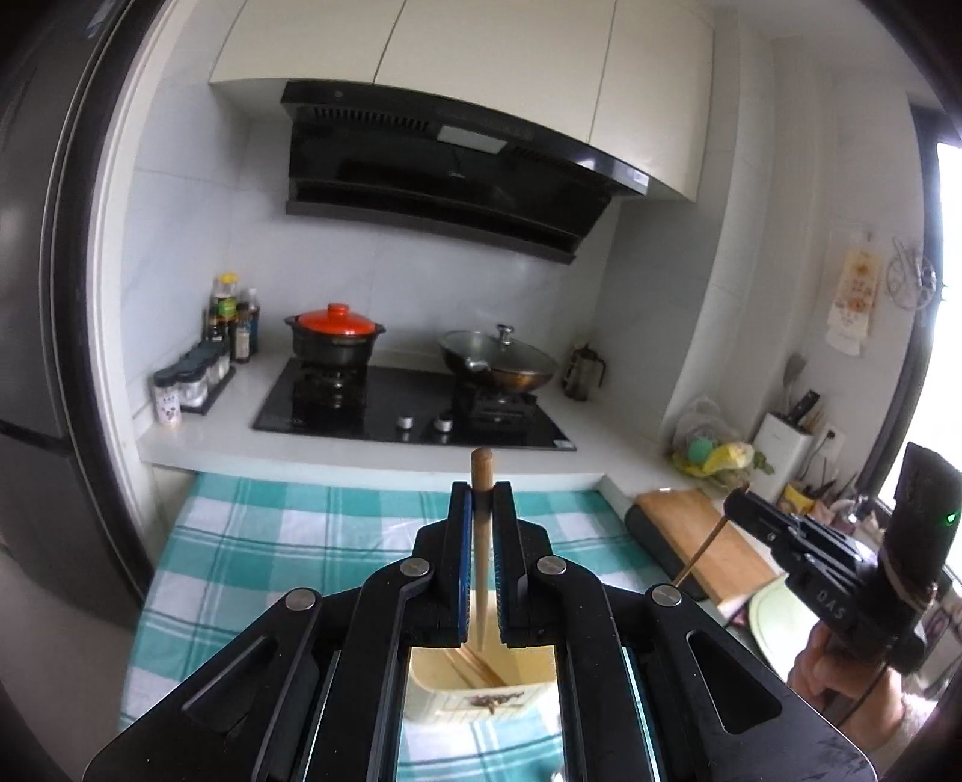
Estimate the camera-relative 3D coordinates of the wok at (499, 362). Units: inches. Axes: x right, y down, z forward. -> (2.0, -3.3, 34.3)
